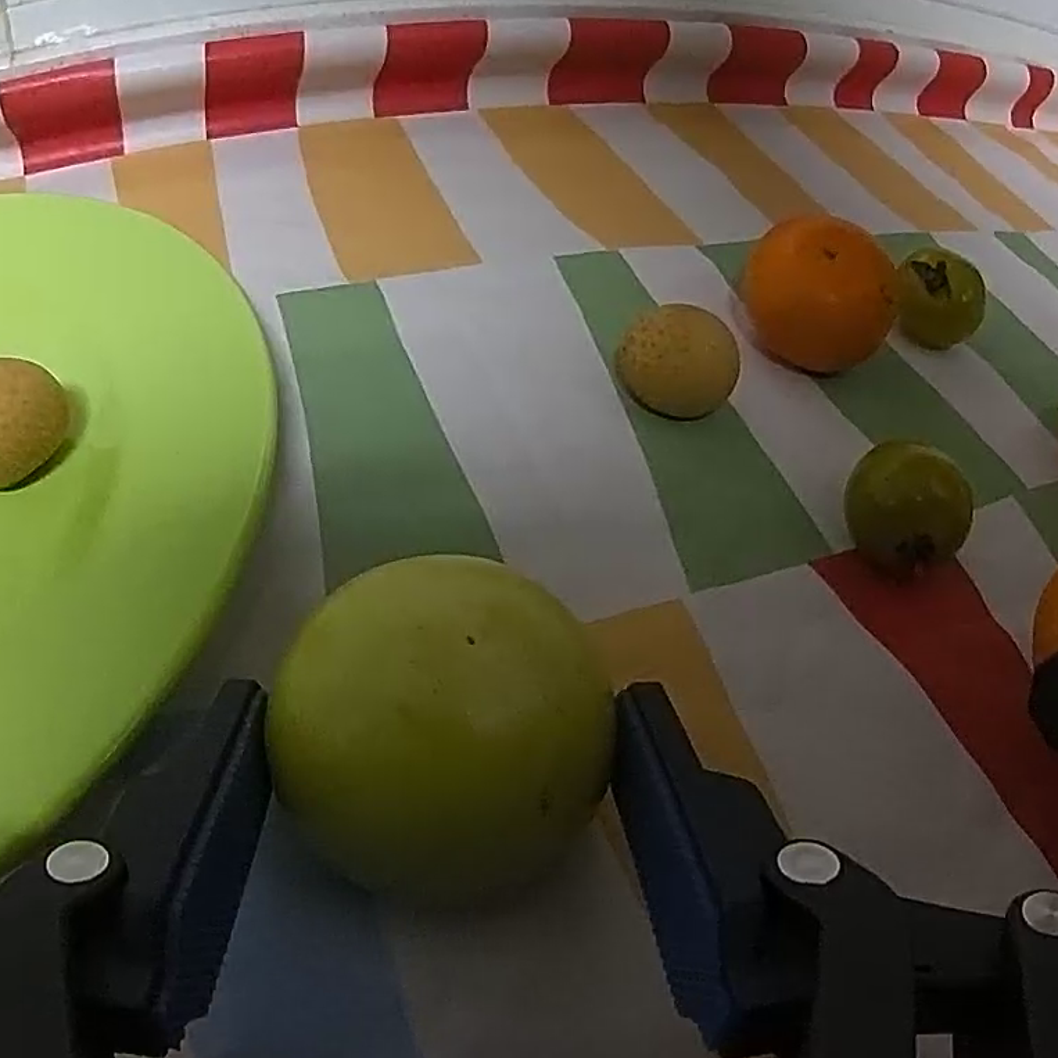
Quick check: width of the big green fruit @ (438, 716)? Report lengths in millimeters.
44mm
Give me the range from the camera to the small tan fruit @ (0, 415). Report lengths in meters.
0.154m
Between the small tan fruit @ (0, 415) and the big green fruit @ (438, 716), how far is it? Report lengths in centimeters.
11.3cm
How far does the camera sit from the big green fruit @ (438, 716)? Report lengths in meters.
0.096m
